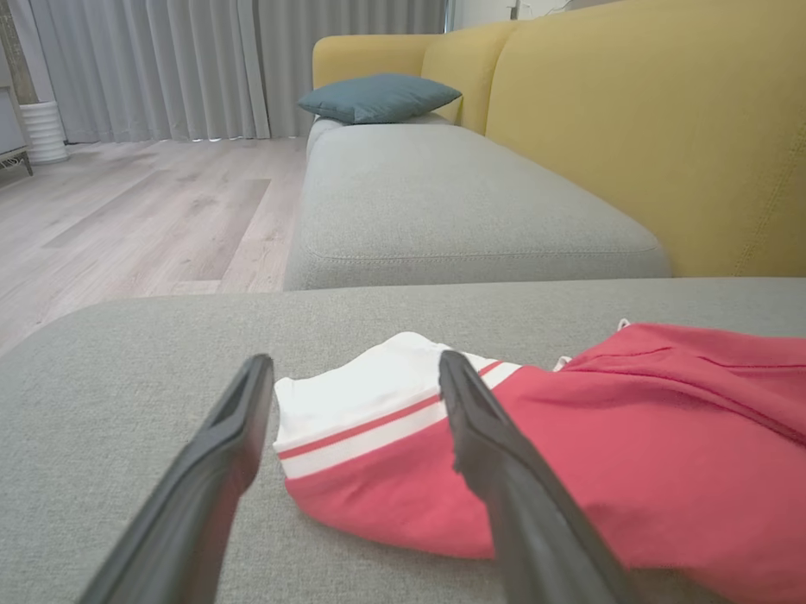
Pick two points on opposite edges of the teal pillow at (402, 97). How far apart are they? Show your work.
Real size ≈ 63.3 cm
Opposite edges: (299, 101), (460, 95)
Size in pixels = √((460 - 299)² + (101 - 95)²) = 161 px
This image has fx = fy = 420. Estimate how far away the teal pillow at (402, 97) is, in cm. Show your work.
Depth = focal length × real size / size in pixels = 420 × 63.3 / 161 = 165.1 cm
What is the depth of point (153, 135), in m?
3.368
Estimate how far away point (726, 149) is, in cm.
54.6
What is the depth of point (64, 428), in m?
0.258
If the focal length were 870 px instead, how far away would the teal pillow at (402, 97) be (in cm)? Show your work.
Depth = focal length × real size / size in pixels = 870 × 63.3 / 161 = 342.1 cm
